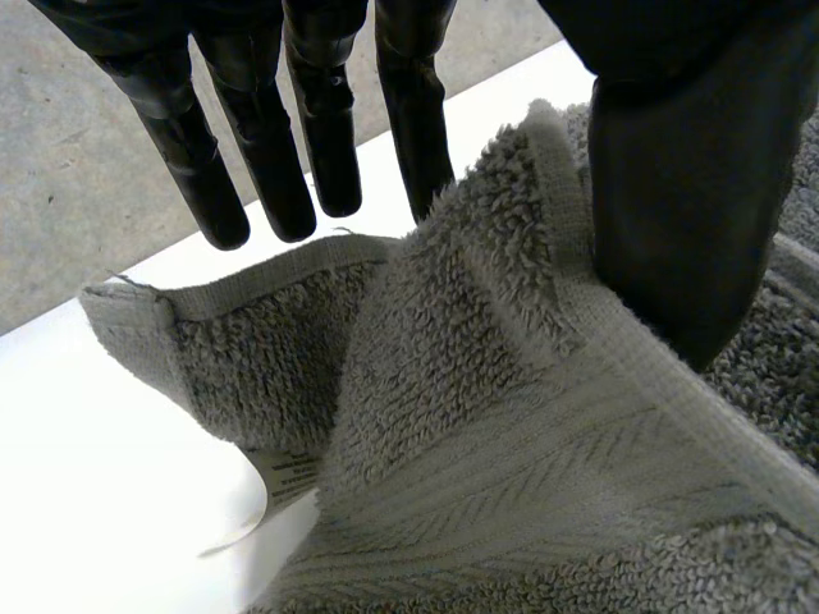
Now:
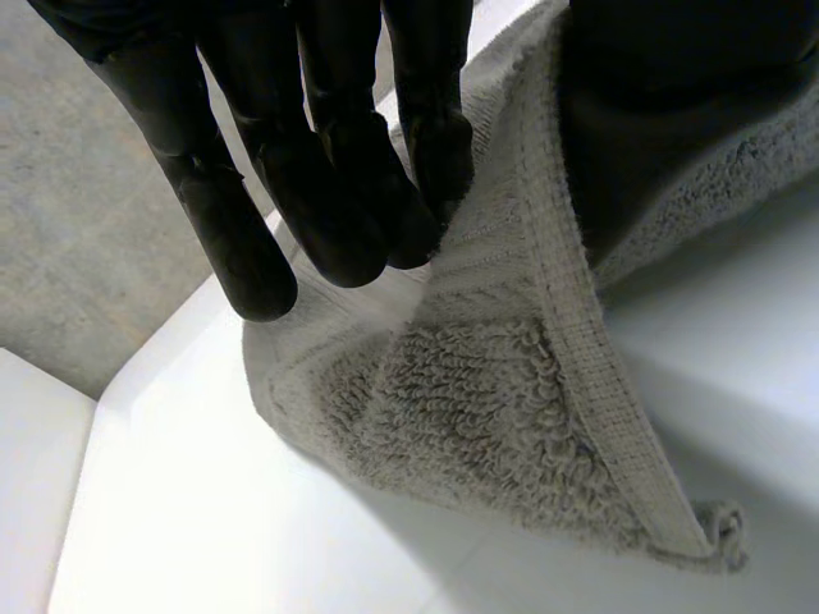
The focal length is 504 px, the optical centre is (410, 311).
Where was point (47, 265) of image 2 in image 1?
out of view
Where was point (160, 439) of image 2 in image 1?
out of view
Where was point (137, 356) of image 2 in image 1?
out of view
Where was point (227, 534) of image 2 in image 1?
out of view
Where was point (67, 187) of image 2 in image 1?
out of view
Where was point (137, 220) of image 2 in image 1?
out of view
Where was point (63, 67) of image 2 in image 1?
out of view
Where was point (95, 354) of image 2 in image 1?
out of view
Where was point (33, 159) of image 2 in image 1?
out of view
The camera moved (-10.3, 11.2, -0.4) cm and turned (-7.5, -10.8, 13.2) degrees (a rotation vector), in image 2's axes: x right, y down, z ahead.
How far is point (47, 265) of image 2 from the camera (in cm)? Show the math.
Match in image 1: out of view, so can't triangulate
Depth ≈ 53.8 cm
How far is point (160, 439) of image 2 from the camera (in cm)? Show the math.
Match in image 1: out of view, so can't triangulate
Depth ≈ 38.2 cm
